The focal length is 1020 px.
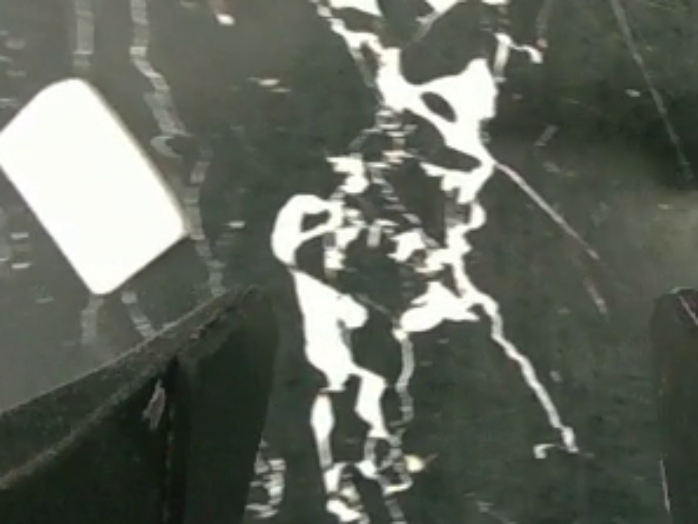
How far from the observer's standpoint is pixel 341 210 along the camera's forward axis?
249 mm

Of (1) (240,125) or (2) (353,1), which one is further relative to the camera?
(1) (240,125)

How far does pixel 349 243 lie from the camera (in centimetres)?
25.2

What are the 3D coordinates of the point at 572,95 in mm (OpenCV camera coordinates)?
(48, -36, 213)

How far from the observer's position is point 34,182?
287 mm

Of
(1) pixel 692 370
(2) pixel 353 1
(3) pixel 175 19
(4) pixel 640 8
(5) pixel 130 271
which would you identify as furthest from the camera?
(5) pixel 130 271

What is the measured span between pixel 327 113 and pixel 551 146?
0.178 ft

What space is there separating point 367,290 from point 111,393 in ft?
0.49

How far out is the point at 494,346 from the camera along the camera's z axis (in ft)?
0.80

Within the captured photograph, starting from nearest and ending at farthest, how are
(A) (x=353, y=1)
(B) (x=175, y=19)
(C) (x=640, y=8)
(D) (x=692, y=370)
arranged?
1. (D) (x=692, y=370)
2. (C) (x=640, y=8)
3. (A) (x=353, y=1)
4. (B) (x=175, y=19)

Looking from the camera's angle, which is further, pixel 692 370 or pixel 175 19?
pixel 175 19

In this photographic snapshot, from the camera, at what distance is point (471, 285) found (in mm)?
241

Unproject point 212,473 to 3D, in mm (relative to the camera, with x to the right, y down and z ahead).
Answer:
(-16, 25, 129)

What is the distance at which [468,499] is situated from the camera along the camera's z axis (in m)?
0.26

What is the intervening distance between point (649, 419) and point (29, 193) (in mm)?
173

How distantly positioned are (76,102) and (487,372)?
0.12 metres

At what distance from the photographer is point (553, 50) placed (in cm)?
21.2

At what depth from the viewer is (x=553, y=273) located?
23.0 centimetres

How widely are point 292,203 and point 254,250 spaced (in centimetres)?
1.8

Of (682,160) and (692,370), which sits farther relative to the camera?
(682,160)

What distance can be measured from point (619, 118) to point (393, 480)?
0.12 meters

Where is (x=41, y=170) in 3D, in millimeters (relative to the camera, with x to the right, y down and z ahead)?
(-80, -25, 284)

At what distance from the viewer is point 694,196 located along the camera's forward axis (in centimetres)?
20.9
